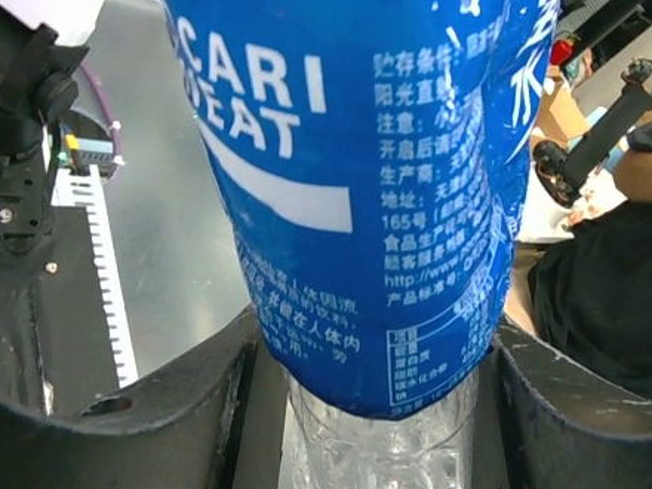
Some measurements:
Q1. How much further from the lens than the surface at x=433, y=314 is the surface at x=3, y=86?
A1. The surface at x=3, y=86 is farther by 34.1 cm.

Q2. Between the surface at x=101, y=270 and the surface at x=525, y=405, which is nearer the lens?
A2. The surface at x=525, y=405 is closer to the camera.

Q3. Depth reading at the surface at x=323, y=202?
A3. Close to 6.5 cm.

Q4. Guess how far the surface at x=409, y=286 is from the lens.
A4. About 7.3 cm from the camera.

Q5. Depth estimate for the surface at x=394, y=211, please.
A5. Looks like 6.5 cm.

